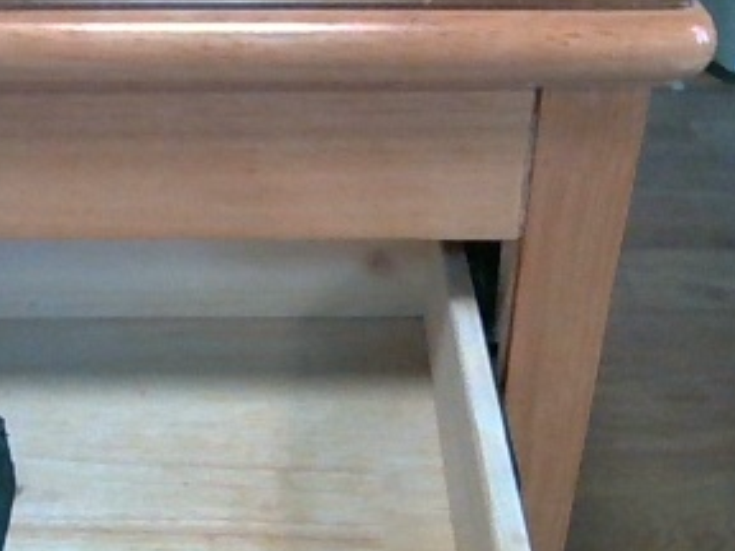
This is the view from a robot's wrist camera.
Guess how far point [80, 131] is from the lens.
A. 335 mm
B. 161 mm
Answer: A.
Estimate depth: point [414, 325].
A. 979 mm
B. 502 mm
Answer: B.
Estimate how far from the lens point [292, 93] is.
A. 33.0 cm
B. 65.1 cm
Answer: A.
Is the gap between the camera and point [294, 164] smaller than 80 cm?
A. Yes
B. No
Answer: A.
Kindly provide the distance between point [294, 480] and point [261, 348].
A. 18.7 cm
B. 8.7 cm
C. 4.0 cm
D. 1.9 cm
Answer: B.
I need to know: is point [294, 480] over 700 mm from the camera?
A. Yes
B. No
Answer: B.
